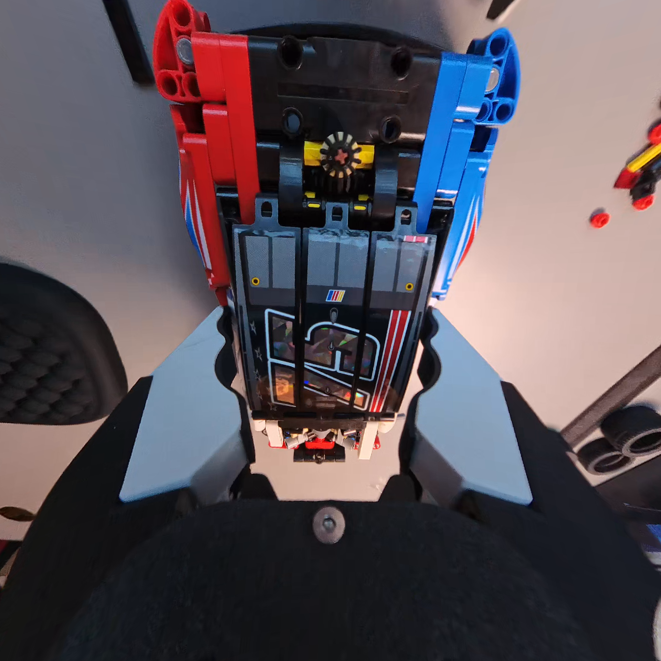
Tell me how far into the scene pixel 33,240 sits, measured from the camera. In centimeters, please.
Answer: around 15 cm
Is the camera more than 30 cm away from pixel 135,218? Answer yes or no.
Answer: no
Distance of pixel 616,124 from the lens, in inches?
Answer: around 5 in
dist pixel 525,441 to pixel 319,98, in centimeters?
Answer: around 11 cm
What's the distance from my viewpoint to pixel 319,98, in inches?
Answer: around 3 in
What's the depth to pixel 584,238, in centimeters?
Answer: around 16 cm
